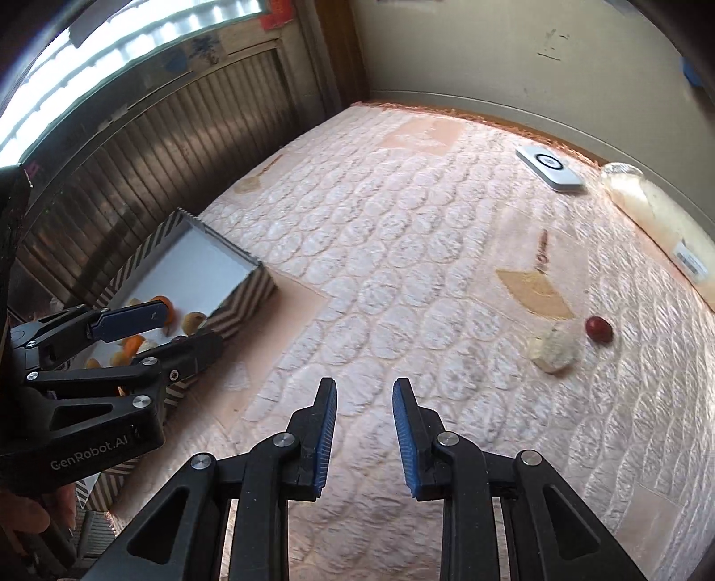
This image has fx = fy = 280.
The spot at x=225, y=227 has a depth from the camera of 12.0 inches.
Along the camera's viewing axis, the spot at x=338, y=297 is 8.6 inches out.
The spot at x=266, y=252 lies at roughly 10.4 inches from the camera.
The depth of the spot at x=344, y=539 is 5.1 inches.
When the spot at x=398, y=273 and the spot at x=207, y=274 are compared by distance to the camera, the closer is the spot at x=398, y=273.
